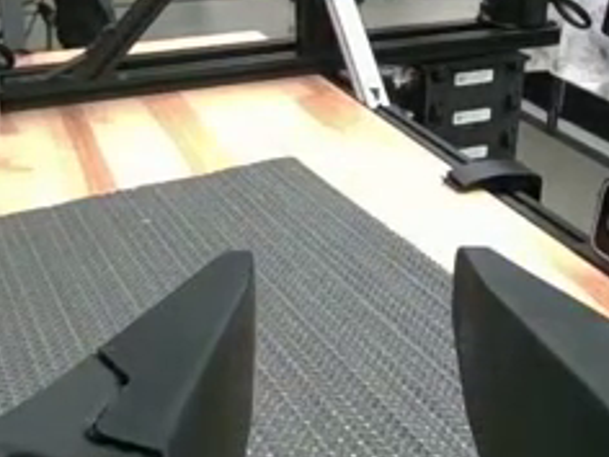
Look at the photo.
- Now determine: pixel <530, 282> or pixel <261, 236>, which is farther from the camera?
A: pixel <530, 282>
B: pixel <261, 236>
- B
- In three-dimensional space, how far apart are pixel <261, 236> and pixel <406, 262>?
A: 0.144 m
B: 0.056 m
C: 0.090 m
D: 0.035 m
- C
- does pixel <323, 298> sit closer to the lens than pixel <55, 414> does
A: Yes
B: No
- B
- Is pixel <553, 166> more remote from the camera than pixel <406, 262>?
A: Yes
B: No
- A
